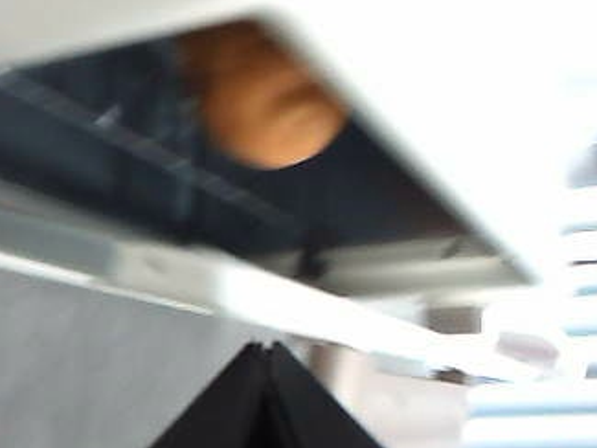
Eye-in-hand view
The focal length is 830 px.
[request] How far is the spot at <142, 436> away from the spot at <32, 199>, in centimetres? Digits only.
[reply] 19.1
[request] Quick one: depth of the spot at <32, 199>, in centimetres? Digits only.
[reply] 27.4
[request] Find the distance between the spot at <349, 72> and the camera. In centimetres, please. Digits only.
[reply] 14.1
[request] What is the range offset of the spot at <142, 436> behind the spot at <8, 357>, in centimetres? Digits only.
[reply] 8.1
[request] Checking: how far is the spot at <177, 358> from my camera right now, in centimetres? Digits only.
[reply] 46.3
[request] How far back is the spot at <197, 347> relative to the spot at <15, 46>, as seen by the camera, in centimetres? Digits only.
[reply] 36.0
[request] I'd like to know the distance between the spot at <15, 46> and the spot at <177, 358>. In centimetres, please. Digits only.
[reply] 35.5
